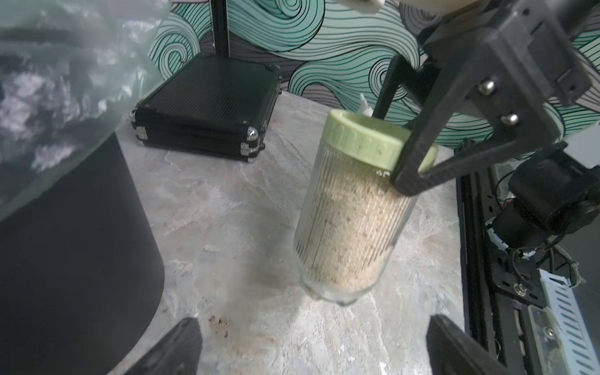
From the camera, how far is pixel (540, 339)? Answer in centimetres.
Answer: 29.0 centimetres
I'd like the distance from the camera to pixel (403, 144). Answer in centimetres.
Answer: 13.3 centimetres
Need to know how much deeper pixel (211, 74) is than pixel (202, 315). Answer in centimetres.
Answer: 26.6 centimetres
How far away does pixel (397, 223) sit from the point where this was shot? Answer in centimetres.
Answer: 16.0 centimetres
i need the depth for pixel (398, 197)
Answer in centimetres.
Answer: 14.9 centimetres
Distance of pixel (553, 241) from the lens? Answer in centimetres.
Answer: 30.5 centimetres
